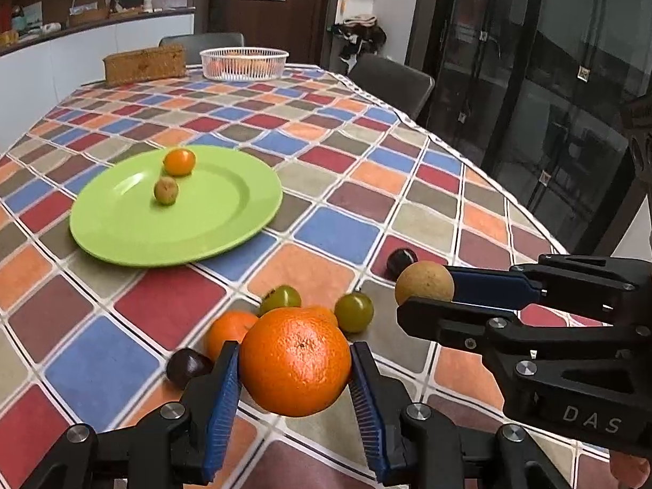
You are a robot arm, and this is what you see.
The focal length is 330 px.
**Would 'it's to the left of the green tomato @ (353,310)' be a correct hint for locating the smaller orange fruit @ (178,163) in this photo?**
Yes.

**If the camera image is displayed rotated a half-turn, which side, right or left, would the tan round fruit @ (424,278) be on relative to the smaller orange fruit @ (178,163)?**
Left.

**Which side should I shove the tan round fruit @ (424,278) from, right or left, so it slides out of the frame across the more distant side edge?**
Right.

